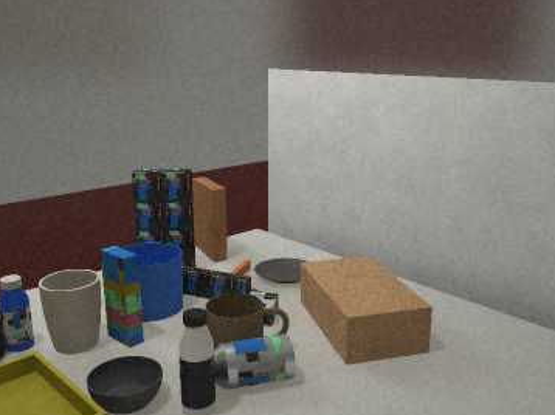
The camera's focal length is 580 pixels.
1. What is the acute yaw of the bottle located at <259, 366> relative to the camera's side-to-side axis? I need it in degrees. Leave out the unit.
16
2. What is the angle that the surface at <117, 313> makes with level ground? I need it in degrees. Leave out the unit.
90
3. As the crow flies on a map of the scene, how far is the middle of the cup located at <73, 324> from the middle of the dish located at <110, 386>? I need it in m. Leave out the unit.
0.198
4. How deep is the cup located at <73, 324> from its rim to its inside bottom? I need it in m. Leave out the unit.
0.104
